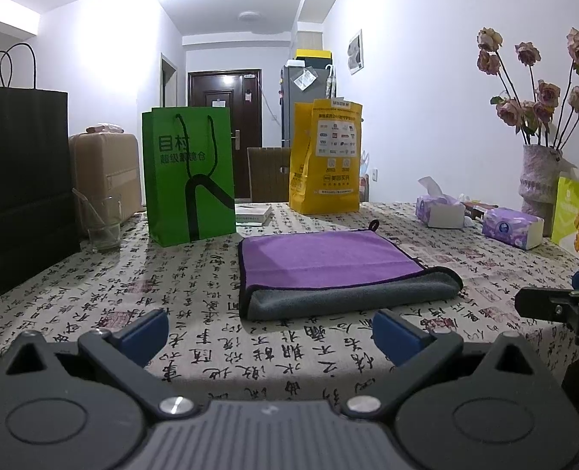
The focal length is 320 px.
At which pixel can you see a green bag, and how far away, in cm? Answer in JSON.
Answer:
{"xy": [190, 171], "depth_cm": 59.2}

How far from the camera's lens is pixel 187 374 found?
0.252 m

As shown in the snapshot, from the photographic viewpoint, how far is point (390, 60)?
1777mm

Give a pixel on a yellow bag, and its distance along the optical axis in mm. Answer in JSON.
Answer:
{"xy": [325, 158], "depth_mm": 805}

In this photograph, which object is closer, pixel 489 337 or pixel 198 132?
pixel 489 337

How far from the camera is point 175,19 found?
3.414 metres

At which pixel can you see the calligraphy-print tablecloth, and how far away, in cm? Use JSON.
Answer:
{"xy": [188, 291], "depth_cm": 41.2}

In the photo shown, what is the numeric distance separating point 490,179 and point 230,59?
4672 millimetres

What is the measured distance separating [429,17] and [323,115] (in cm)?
110.4

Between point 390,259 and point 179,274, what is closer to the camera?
point 179,274

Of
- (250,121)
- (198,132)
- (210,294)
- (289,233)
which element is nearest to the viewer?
(210,294)

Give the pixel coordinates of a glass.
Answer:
[102,223]

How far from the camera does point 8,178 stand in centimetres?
34.5

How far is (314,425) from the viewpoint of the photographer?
53 millimetres

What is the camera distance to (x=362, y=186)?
2426 mm

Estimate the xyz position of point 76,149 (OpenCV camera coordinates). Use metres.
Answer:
(-0.445, -0.182, 0.547)

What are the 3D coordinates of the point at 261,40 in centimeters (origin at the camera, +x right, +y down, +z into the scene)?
(-39.8, -302.7, 429.5)

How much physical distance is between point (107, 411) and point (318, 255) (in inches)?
19.50

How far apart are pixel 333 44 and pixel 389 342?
370.5cm

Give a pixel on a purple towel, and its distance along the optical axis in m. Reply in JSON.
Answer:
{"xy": [325, 255], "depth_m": 0.544}

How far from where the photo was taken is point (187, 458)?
4.2 centimetres

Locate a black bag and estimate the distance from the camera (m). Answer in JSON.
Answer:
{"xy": [7, 188], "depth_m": 0.347}

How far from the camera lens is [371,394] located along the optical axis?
0.064 meters
